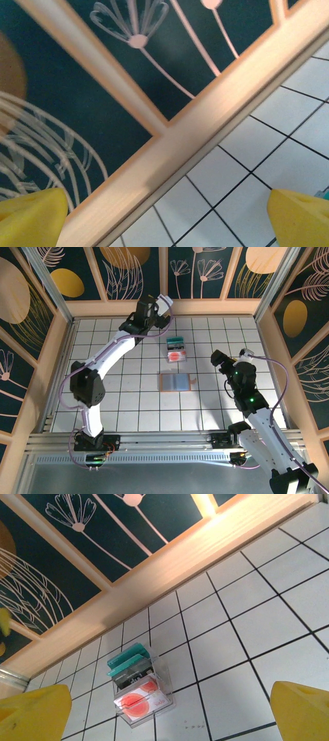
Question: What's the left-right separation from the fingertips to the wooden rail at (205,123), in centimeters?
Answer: The lateral shift required before the jaws line up with the wooden rail at (205,123) is 9.4 cm to the right.

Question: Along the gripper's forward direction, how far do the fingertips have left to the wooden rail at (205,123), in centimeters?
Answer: The approach depth from the fingertips to the wooden rail at (205,123) is about 35.3 cm.

